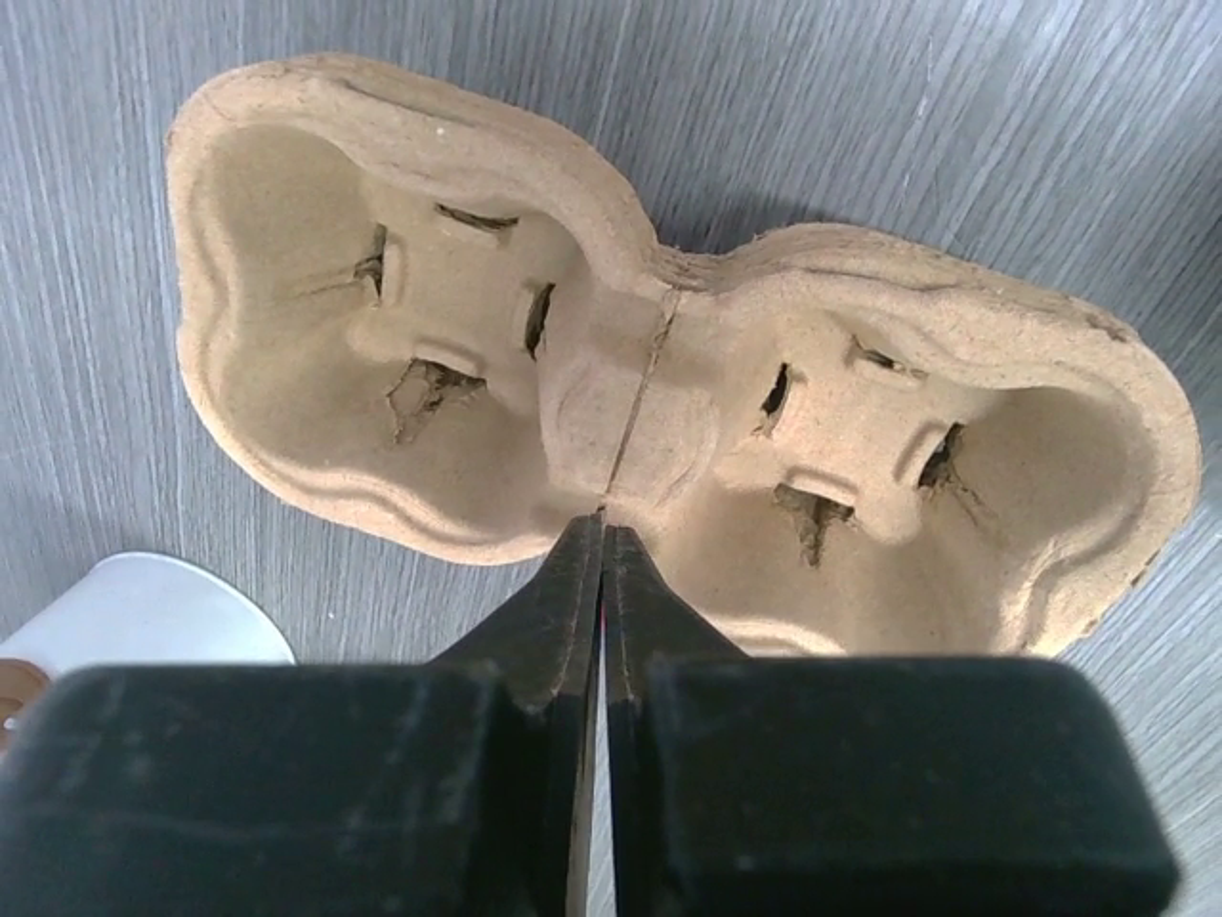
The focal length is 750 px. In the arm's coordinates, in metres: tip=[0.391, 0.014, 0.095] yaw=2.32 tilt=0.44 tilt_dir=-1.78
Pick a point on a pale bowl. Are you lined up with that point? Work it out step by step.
Pale bowl: pixel (136, 612)
Spot straight below the gripper: (618, 509)
Gap right in the picture ≈ -0.198 m
Gap up in the picture ≈ -0.103 m
Picture right, in the arm's axes = (cos(yaw), sin(yaw)) = (cos(2.32), sin(2.32)) = (-0.681, 0.732)
Picture up, in the arm's axes = (-sin(yaw), cos(yaw)) = (-0.732, -0.681)
Move = gap right × picture right + gap up × picture up = -0.198 × (-0.681, 0.732) + (-0.103) × (-0.732, -0.681) = (0.210, -0.075) m
New position = tip + move = (0.391, 0.014) + (0.210, -0.075) = (0.601, -0.061) m
Distance to move = √(0.210² + (-0.075)²) = 0.223 m
Lined up (within 0.02 m)? 0.223 ≥ 0.02, so no
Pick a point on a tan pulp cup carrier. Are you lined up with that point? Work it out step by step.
Tan pulp cup carrier: pixel (669, 421)
Spot straight below the gripper: (618, 509)
Gap right in the picture ≈ 0.009 m
Gap up in the picture ≈ 0.022 m
Picture right, in the arm's axes = (cos(yaw), sin(yaw)) = (cos(2.32), sin(2.32)) = (-0.681, 0.732)
Picture up, in the arm's axes = (-sin(yaw), cos(yaw)) = (-0.732, -0.681)
Move = gap right × picture right + gap up × picture up = 0.009 × (-0.681, 0.732) + 0.022 × (-0.732, -0.681) = (-0.022, -0.008) m
New position = tip + move = (0.391, 0.014) + (-0.022, -0.008) = (0.369, 0.006) m
Distance to move = √((-0.022)² + (-0.008)²) = 0.023 m
Lined up (within 0.02 m)? 0.023 ≥ 0.02, so no
